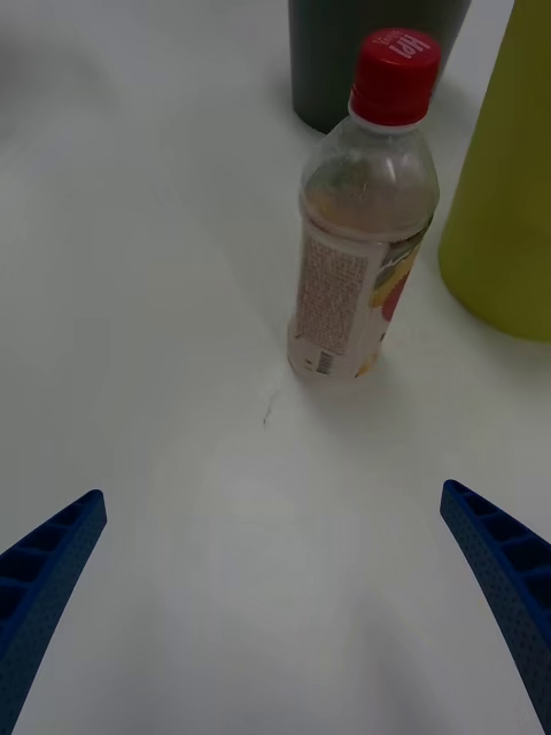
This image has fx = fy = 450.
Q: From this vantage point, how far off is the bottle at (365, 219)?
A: Estimated at 19.9 cm.
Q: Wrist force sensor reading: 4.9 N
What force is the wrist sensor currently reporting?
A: The wrist force sensor is reporting 4.9 N.
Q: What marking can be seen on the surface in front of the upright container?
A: There is a small, thin dark scuff on the surface.
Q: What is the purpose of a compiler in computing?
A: A compiler translates source code written in a programming language into another form, such as machine code, that a computer can execute.
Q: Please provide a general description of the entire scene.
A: A clear plastic bottle with a red cap and a printed label stands on a plain white surface. Behind it is a dark greenish-grey object, and to its right is a yellow-green one, both only partly in view. Two blue gripper fingers extend into the view from the lower left and lower right.
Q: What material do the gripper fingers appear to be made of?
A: Blue plastic
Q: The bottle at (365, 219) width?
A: My estimate is 6.3 cm.
